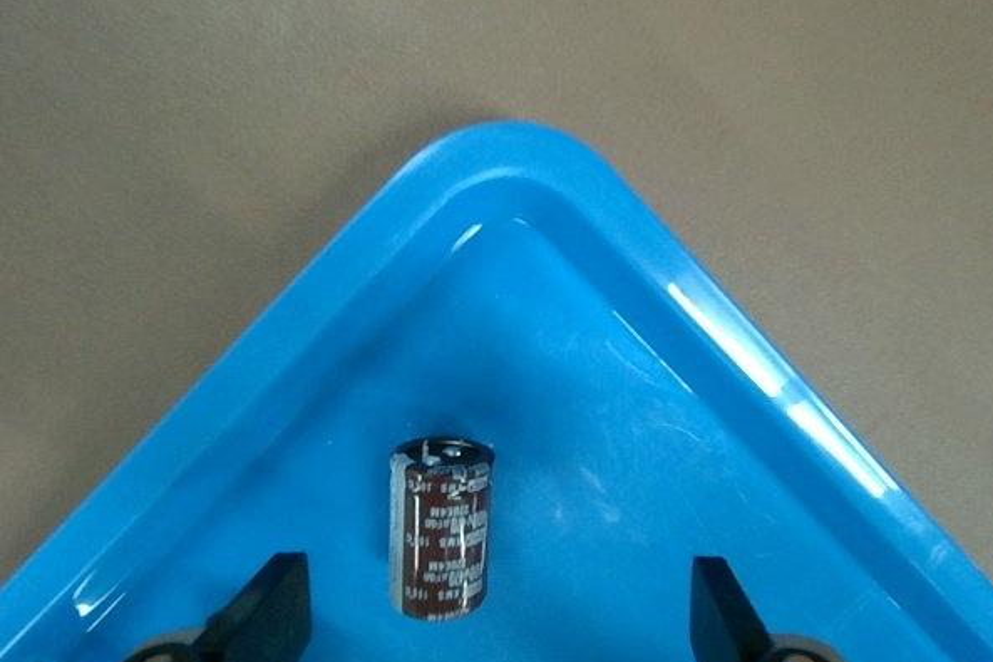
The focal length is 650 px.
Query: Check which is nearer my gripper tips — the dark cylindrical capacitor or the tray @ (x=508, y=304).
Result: The dark cylindrical capacitor.
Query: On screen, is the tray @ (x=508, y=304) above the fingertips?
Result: Yes.
